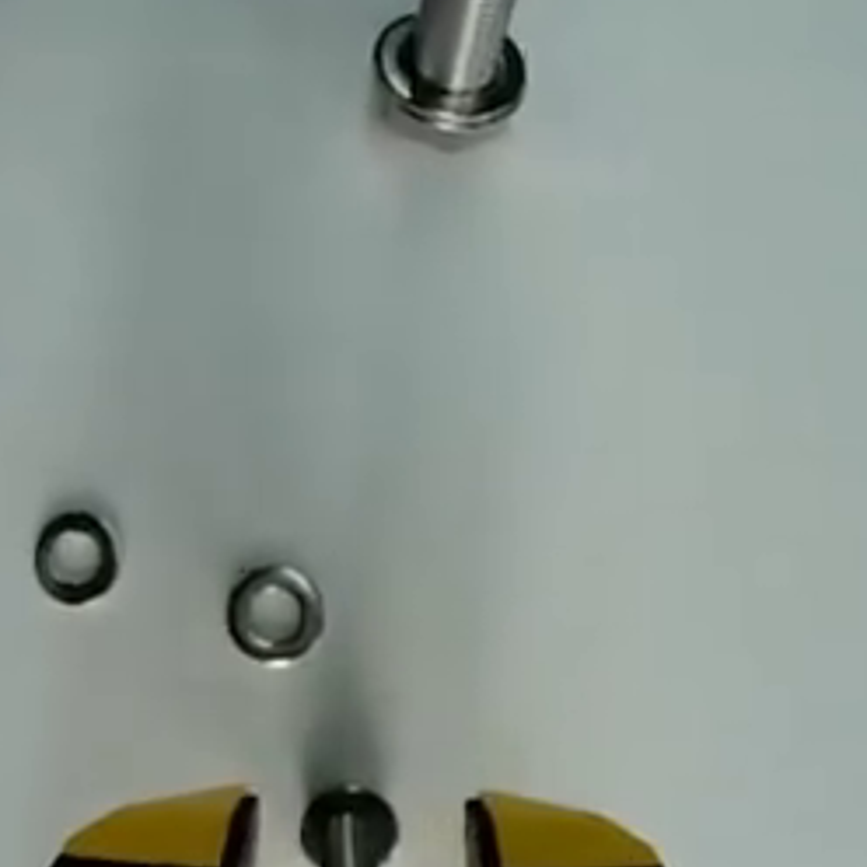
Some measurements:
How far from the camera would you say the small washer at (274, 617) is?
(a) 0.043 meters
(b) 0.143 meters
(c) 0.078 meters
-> (b) 0.143 meters
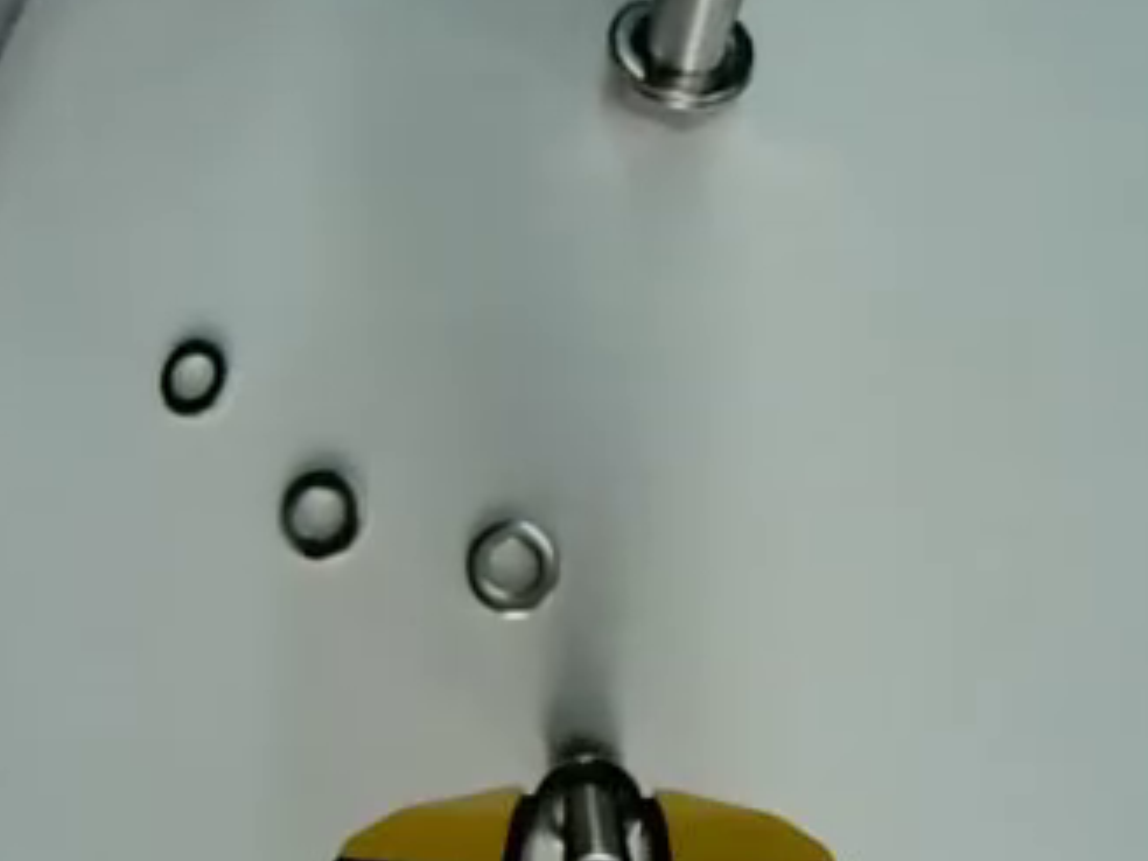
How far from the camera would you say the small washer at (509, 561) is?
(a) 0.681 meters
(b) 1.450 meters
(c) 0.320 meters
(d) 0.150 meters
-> (d) 0.150 meters
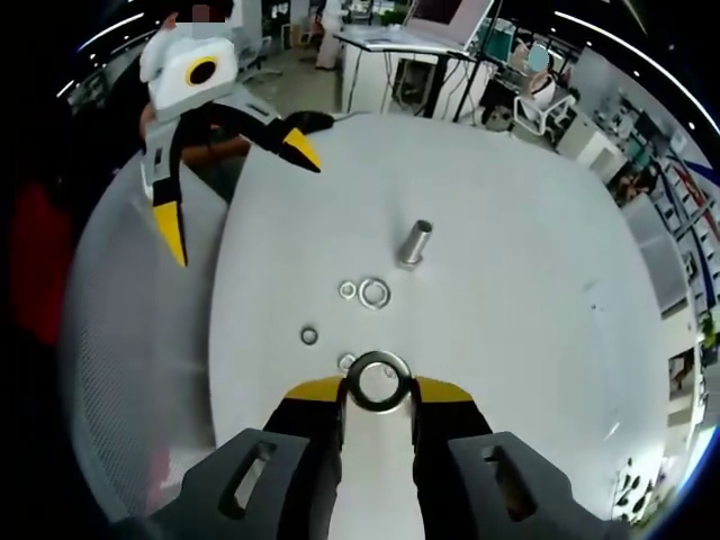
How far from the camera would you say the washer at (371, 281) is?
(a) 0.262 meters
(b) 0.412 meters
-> (a) 0.262 meters
